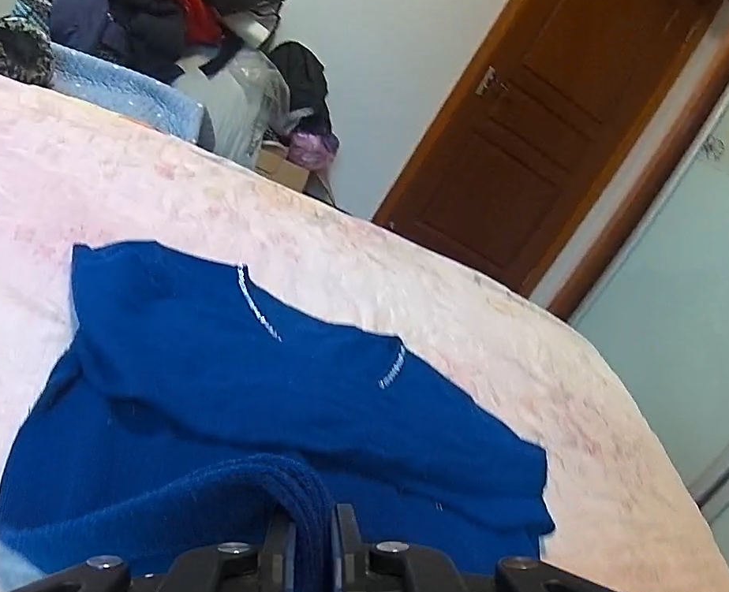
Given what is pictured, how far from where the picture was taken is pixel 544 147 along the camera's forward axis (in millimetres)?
2658

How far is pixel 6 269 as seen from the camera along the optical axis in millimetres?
379

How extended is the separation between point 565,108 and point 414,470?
2.551 metres

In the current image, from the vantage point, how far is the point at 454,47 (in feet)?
7.983

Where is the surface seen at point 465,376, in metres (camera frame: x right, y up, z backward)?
(0.115, -0.089, -0.654)

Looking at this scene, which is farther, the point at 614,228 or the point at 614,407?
the point at 614,228

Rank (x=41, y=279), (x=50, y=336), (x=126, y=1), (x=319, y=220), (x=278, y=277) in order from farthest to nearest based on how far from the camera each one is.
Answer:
(x=126, y=1) > (x=319, y=220) > (x=278, y=277) > (x=41, y=279) > (x=50, y=336)

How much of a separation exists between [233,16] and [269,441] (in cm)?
189.0

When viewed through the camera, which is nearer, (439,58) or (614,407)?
(614,407)

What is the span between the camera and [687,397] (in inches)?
46.53

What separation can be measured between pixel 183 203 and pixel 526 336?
53.8cm

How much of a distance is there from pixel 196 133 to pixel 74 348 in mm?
754

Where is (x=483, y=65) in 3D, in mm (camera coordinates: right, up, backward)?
(538, 1034, -2452)

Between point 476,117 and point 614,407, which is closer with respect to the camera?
point 614,407

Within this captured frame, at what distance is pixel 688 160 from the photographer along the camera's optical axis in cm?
149.7

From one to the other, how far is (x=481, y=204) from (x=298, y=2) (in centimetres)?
124.8

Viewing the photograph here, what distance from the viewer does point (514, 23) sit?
2364 millimetres

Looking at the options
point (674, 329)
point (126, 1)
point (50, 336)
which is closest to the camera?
point (50, 336)

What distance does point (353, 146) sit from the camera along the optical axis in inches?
102.22

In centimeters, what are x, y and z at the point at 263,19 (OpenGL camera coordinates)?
(-36.0, 107.1, -205.4)

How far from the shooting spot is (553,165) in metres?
2.707

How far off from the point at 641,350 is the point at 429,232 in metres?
1.522

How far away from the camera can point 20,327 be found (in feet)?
1.117
